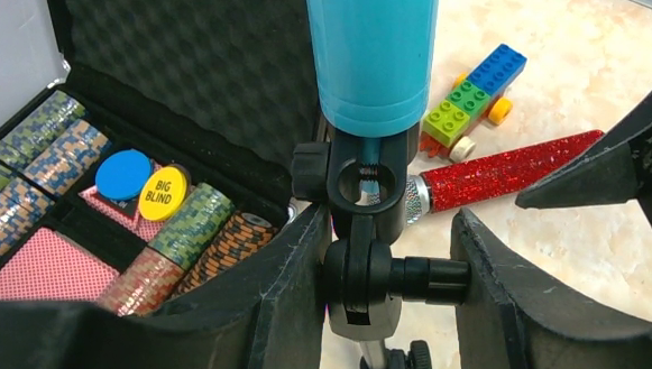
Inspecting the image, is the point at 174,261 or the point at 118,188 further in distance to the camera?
the point at 118,188

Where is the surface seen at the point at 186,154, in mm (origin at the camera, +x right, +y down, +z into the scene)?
(-126, -29, 466)

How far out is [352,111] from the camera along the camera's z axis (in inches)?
4.83

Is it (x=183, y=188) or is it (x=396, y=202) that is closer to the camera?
(x=396, y=202)

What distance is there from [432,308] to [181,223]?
0.728ft

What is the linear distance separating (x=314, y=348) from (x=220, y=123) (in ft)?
1.300

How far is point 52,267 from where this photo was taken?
1.451ft

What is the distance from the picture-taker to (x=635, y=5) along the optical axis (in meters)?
0.540

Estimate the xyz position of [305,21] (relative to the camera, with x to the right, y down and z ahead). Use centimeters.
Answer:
(-1.3, -11.3, 33.6)

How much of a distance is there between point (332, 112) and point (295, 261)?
45mm

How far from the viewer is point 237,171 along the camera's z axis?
44.4 centimetres

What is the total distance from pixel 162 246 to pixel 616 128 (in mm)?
343

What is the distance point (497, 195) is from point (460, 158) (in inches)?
1.94

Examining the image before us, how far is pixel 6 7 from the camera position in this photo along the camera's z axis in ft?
1.514

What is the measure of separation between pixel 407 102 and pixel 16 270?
436 mm

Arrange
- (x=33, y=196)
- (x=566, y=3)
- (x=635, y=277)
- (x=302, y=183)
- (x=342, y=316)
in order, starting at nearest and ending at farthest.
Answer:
1. (x=342, y=316)
2. (x=302, y=183)
3. (x=635, y=277)
4. (x=33, y=196)
5. (x=566, y=3)

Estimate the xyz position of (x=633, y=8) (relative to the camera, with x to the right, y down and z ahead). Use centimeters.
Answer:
(37.6, -21.5, 53.7)

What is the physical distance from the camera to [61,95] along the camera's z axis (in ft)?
1.621

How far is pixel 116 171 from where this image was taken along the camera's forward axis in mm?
474

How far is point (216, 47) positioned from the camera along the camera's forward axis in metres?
0.404

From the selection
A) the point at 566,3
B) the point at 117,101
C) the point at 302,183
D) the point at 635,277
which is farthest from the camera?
the point at 566,3

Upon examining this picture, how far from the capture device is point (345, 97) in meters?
0.121

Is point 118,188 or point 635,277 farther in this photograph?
point 118,188
